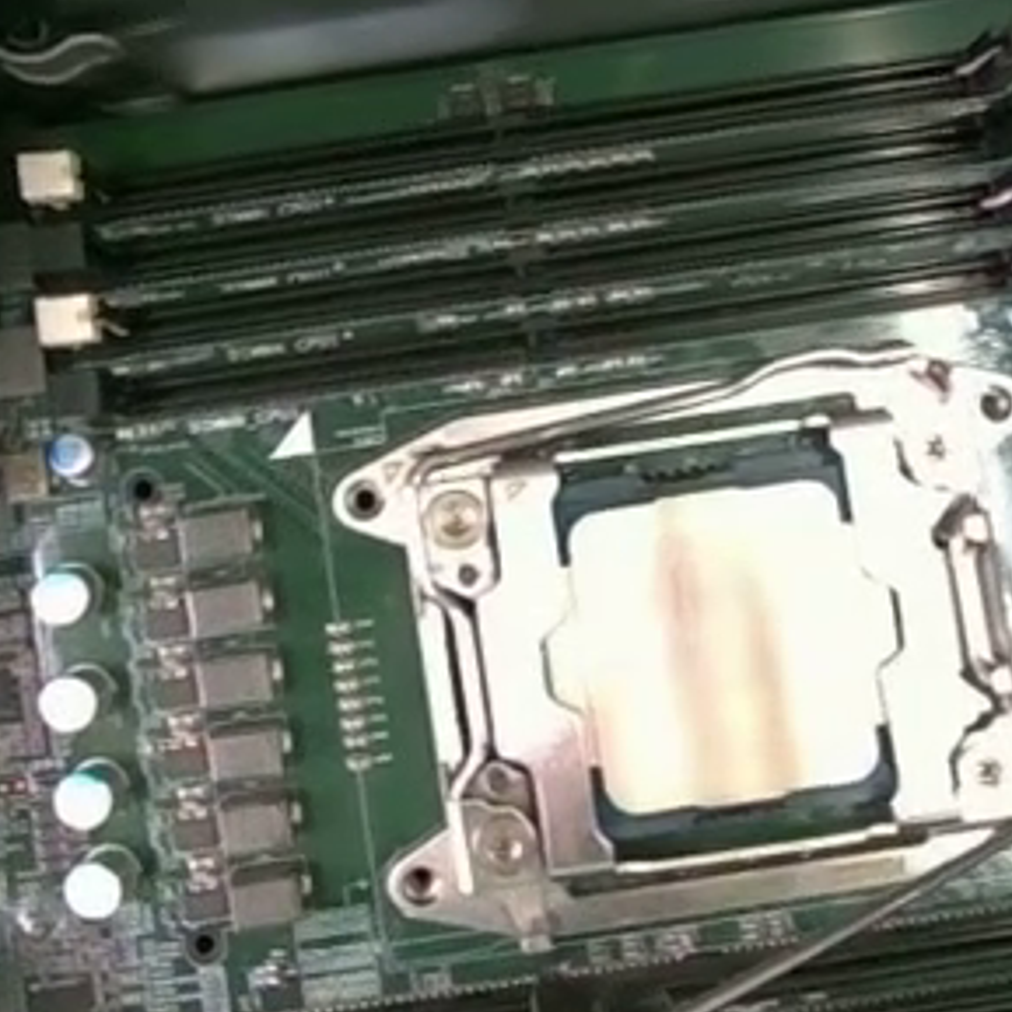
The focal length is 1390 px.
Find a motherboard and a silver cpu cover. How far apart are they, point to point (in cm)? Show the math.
Motherboard: at (215, 590), depth ≈ 19.9 cm
Silver cpu cover: at (705, 646), depth ≈ 19.6 cm
Difference in the image plane ≈ 7.0 cm
Depth difference = 19.9 - 19.6 = 0.3 cm
Straight-line distance = √(difference in the image plane² + depth difference²) = √(7.0² + 0.3²) = 7.0 cm
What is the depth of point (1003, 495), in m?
0.204
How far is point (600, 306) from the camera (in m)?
0.204
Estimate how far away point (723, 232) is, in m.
0.204
